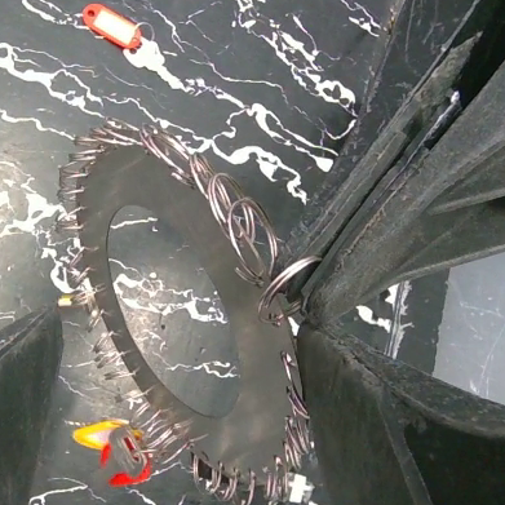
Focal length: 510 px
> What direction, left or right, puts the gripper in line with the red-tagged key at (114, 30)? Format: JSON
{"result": "left"}
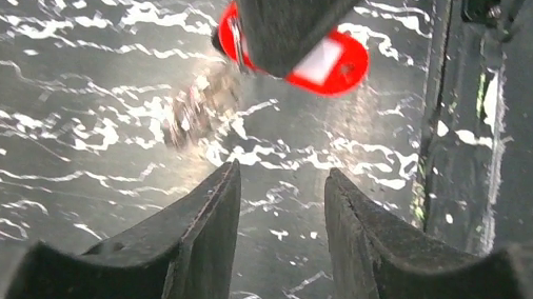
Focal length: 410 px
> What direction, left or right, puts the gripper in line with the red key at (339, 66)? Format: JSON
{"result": "right"}
